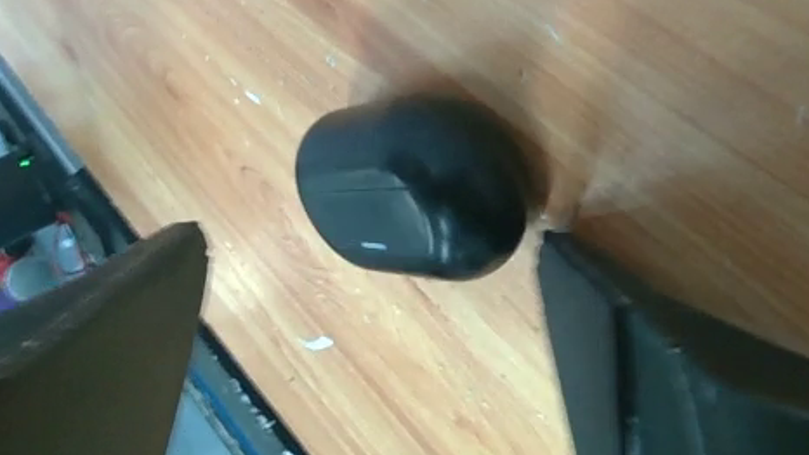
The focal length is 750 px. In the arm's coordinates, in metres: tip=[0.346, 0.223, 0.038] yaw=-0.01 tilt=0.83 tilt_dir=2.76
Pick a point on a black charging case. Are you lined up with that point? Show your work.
Black charging case: at (414, 174)
Going straight down, the gripper lands at: (390, 235)
Offset right in the picture ≈ 0.004 m
Offset up in the picture ≈ 0.017 m
Picture right, in the arm's axes = (cos(yaw), sin(yaw)) = (cos(-0.01), sin(-0.01)) = (1.000, -0.010)
Picture up, in the arm's axes = (-sin(yaw), cos(yaw)) = (0.010, 1.000)
Move = offset right × picture right + offset up × picture up = 0.004 × (1.000, -0.010) + 0.017 × (0.010, 1.000) = (0.004, 0.017) m
New position = tip + move = (0.346, 0.223) + (0.004, 0.017) = (0.350, 0.240) m
Distance to move = √(0.004² + 0.017²) = 0.017 m
Lined up (within 0.02 m)? 0.017 < 0.02, so yes
